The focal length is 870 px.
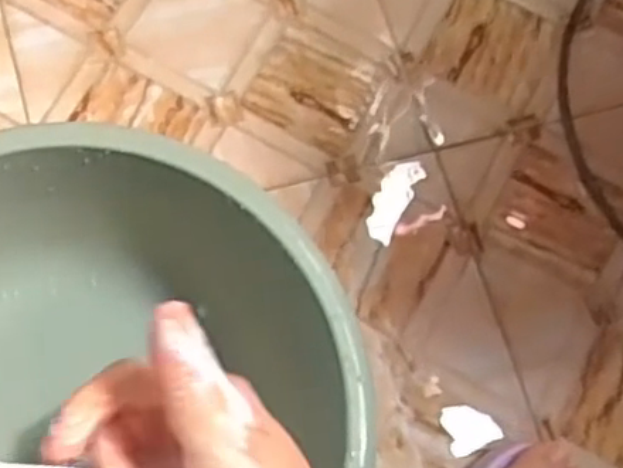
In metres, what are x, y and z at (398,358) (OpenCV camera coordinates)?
(0.060, 0.090, 0.643)

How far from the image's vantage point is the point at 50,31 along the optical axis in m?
0.658

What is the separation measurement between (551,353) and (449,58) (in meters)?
0.239

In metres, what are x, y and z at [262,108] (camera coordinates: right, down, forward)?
(-0.040, -0.095, 0.674)

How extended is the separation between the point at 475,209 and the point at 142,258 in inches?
10.04

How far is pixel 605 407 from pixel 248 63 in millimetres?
362

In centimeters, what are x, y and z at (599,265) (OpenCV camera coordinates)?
(20.4, 2.5, 68.5)

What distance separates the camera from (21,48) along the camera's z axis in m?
0.649

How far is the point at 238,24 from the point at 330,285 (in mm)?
275

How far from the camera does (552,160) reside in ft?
2.333

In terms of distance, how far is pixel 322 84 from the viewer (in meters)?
0.692

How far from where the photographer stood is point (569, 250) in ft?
2.241

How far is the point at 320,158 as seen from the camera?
2.211 ft

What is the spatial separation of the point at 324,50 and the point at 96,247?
0.242m

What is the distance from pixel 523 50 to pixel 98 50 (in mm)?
333

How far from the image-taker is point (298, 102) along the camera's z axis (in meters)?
0.682

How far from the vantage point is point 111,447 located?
0.309 metres

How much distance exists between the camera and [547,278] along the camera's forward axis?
26.58 inches
